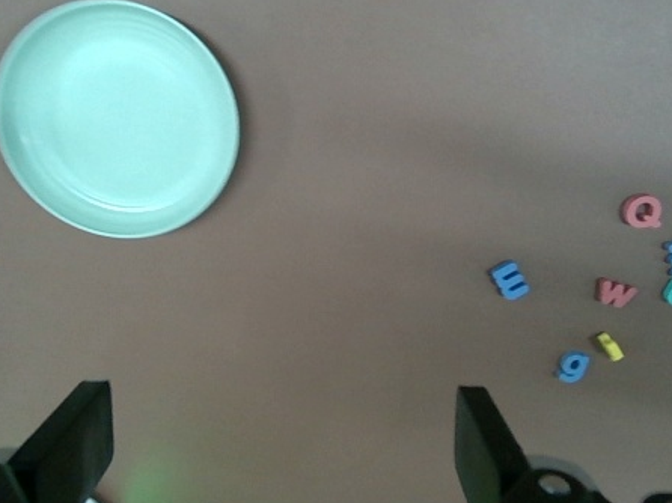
To get the tool pointing straight at the blue plate located at (115, 110), which way do I go and by how much?
A. left by 16.8 cm and up by 10.3 cm
B. left by 16.8 cm and down by 10.3 cm
C. right by 16.8 cm and up by 10.3 cm
D. right by 16.8 cm and down by 10.3 cm
-> A. left by 16.8 cm and up by 10.3 cm
how far till the fingertips are even with the blue plate located at (115, 110)
A. 34.5 cm
B. 74.3 cm
C. 160.2 cm
D. 16.0 cm
-> A. 34.5 cm
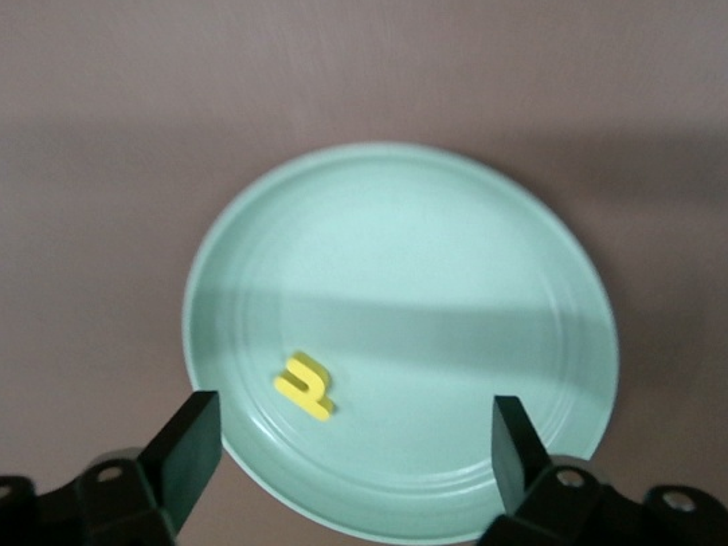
To get the tool pointing straight at the green plate located at (399, 263), which way do I go and by how much?
A. right by 1.5 cm and down by 3.8 cm
B. right by 1.5 cm and up by 3.8 cm
-> B. right by 1.5 cm and up by 3.8 cm
how far till the fingertips are even with the green plate located at (399, 263)
A. 8.8 cm
B. 19.4 cm
C. 4.0 cm
D. 1.8 cm
-> A. 8.8 cm
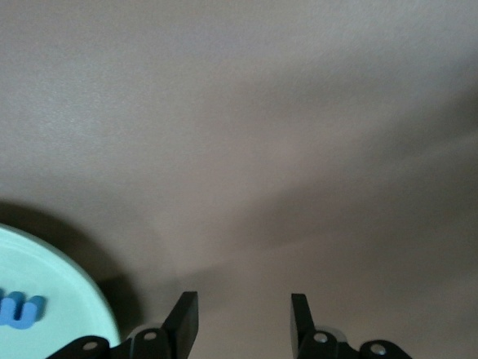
To get the tool pointing straight at the green plate located at (35, 269), which way do I go and by how much?
A. left by 14.8 cm and up by 0.9 cm
B. right by 14.8 cm and up by 0.9 cm
-> A. left by 14.8 cm and up by 0.9 cm
how far till the fingertips are even with the green plate located at (35, 269)
A. 5.4 cm
B. 7.6 cm
-> A. 5.4 cm
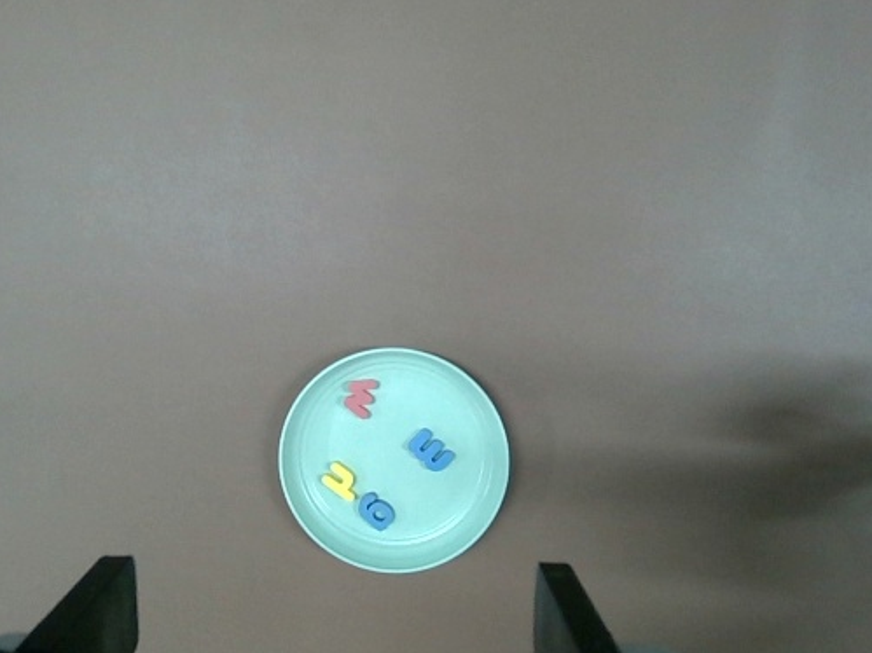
how far till the fingertips are even with the blue plate located at (394, 446)
A. 21.9 cm
B. 43.5 cm
C. 86.5 cm
-> B. 43.5 cm
